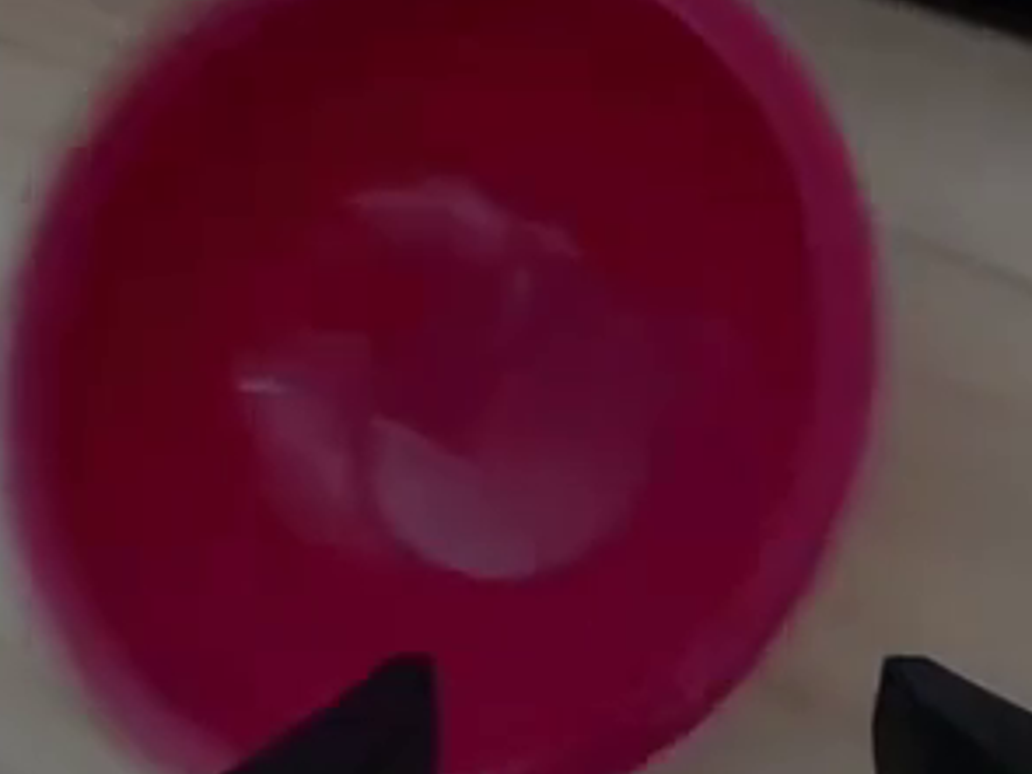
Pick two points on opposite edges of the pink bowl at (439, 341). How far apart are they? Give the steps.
True size ≈ 11.4 cm
Opposite edges: (27, 267), (862, 443)
Size in the image = √((862 - 27)² + (443 - 267)²) = 853 px
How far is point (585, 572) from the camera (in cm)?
17.4
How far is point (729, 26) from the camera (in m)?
0.143
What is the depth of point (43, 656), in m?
0.225
